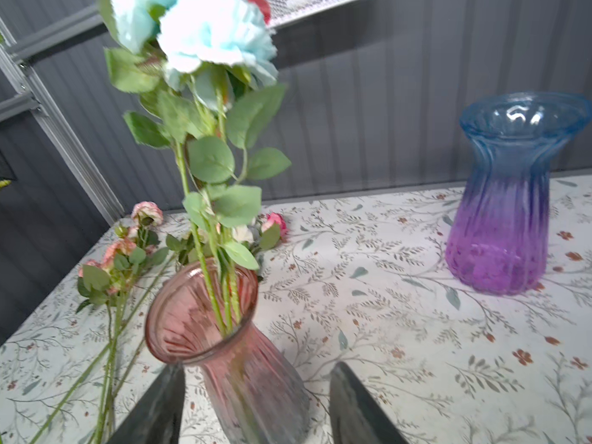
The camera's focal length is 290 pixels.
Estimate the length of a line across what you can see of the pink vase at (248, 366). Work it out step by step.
Actual span ≈ 21.9 cm
Edges: (172, 277), (306, 434)
Span in the image = √((306 − 172)² + (434 − 277)²) = 206 px
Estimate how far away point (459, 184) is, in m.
0.570
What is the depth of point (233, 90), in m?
0.202
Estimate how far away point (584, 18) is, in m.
0.409
